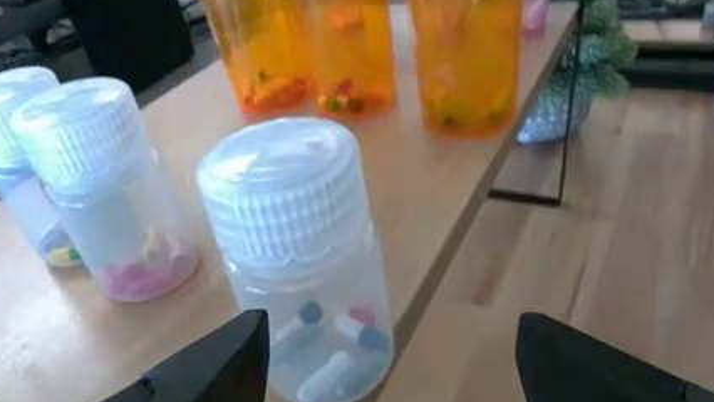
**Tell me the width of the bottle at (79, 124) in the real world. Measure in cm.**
3.1 centimeters

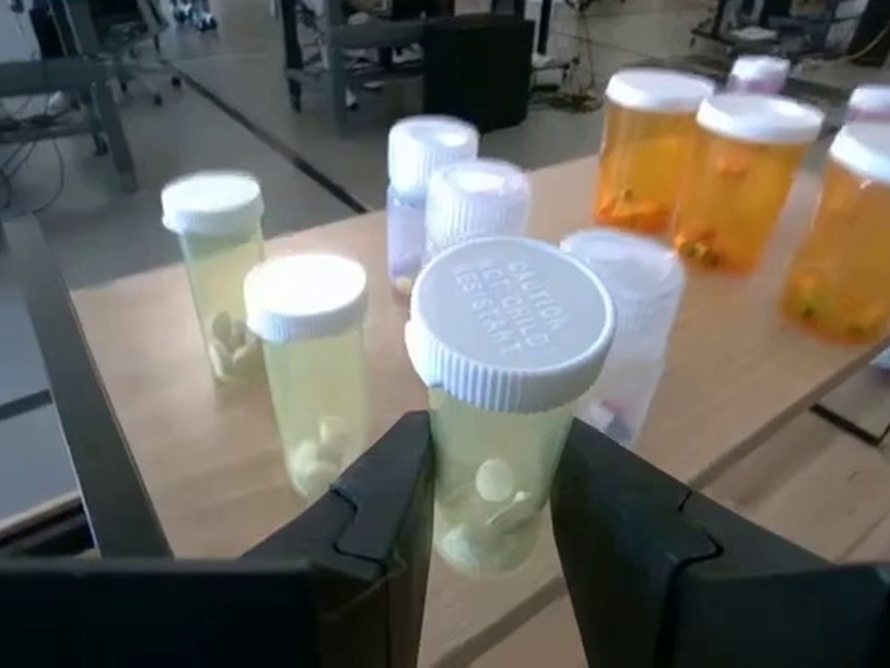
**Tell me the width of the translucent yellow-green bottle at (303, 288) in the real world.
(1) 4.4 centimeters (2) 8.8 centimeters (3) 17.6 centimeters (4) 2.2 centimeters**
4

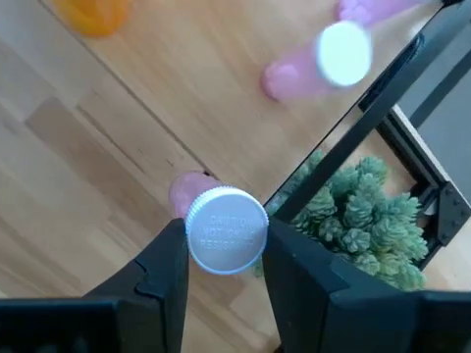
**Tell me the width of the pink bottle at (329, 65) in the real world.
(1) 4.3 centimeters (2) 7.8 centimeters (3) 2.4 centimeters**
3

